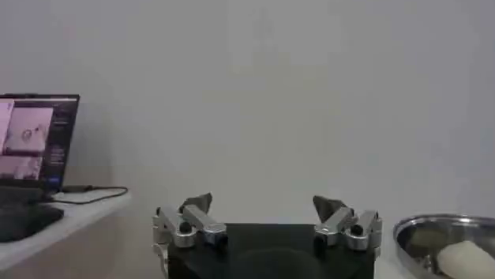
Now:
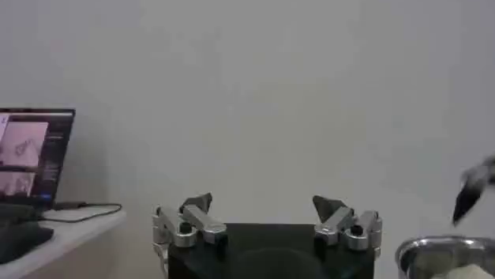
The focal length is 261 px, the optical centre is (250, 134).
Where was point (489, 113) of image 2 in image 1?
[488, 97]
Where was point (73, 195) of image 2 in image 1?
[79, 180]
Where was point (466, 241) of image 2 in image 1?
[459, 219]
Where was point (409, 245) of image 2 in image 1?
[406, 224]
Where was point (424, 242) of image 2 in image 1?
[420, 220]
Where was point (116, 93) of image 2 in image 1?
[119, 79]
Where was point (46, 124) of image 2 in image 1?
[51, 110]
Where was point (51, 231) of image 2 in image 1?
[61, 211]
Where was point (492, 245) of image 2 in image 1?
[485, 222]
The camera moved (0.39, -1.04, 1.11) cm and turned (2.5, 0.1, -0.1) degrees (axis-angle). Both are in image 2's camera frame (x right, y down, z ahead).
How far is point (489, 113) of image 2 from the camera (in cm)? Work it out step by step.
In image 1: (488, 97)
Lens distortion: small
Without the rotation = (488, 97) rotated by (-2.5, -0.1, 0.1) degrees = (486, 109)
Parallax in y = 109 - 113 = -4 px, too small to triangulate
Depth by eye: about 58.3 cm
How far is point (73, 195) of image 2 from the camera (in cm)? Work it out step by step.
In image 1: (79, 180)
Lens distortion: small
Without the rotation = (79, 180) rotated by (-2.5, -0.1, 0.1) degrees = (77, 192)
Parallax in x = 77 - 73 = 4 px, too small to triangulate
Depth by eye: about 80.7 cm
